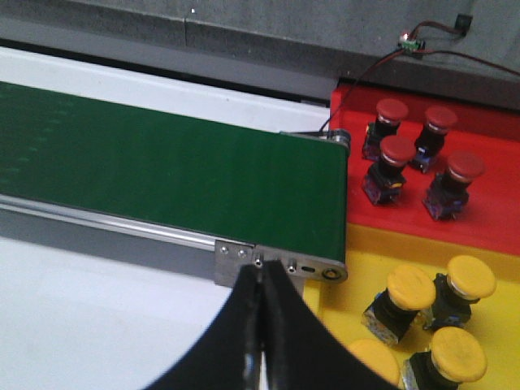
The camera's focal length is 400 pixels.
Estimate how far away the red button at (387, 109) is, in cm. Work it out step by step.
Real size ≈ 3.7 cm
Endpoints: (376, 109), (408, 109)
Size in the image = 408 - 376 = 32 px
Depth = focal length · real size / size in the image = 400 · 3.7 / 32 = 46.2 cm
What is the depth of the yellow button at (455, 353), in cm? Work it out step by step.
Real size ≈ 3.7 cm
Endpoints: (432, 355), (484, 352)
Size in the image = √((484 - 432)² + (355 - 352)²) = 52 px
Depth = focal length · real size / size in the image = 400 · 3.7 / 52 = 28.5 cm
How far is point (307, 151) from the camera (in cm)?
42.2
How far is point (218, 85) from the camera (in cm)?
62.3
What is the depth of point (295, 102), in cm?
60.0
